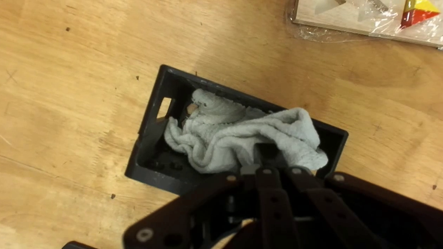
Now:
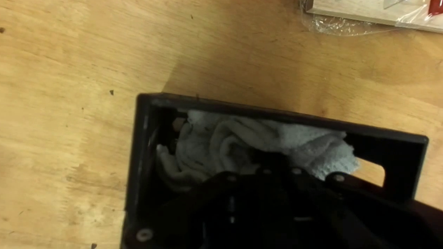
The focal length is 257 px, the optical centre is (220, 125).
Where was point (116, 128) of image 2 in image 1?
[137, 105]
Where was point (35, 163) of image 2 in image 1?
[79, 126]
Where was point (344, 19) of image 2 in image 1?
[326, 29]
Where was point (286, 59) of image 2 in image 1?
[275, 60]
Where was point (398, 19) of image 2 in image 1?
[371, 30]
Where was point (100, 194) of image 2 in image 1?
[122, 155]
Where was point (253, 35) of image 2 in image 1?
[248, 39]
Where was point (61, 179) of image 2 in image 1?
[95, 140]
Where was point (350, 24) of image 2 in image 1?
[331, 33]
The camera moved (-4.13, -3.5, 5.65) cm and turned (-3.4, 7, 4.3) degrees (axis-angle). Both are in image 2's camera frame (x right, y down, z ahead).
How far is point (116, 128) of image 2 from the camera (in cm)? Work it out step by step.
Same point in image 1: (137, 105)
Lens distortion: small
Without the rotation = (137, 105) rotated by (3.4, -7, -4.3) degrees = (98, 96)
Parallax in y = 96 - 128 = -32 px
Pixels from centre = 96 - 125 = -29 px
Depth = (focal length * move down - pixels from centre * move ahead) / parallax = (257 * (-3.5) - (-29) * 5.65) / (-32) = (-899.5 - (-163.85)) / (-32) = -735.65 / (-32) = 23.0 cm
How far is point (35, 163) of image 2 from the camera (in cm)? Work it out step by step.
Same point in image 1: (79, 126)
Lens distortion: small
Without the rotation = (79, 126) rotated by (3.4, -7, -4.3) degrees = (35, 123)
Parallax in y = 123 - 163 = -40 px
Pixels from centre = 123 - 125 = -2 px
Depth = (focal length * move down - pixels from centre * move ahead) / parallax = (257 * (-3.5) - (-2) * 5.65) / (-40) = (-899.5 - (-11.3)) / (-40) = -888.2 / (-40) = 22.2 cm
